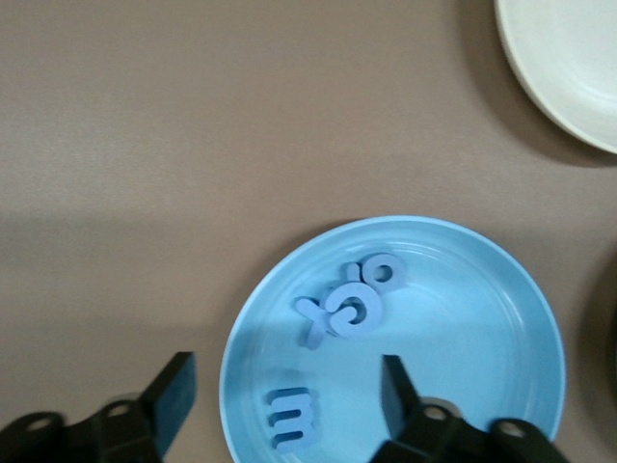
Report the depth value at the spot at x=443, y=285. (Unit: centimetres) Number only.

22.3

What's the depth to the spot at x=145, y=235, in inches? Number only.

8.6

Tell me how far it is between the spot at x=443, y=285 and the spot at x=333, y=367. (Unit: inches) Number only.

3.3

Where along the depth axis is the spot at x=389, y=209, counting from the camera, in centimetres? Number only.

22.6

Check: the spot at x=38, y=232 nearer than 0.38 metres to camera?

yes

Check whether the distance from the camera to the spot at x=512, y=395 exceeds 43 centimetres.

no

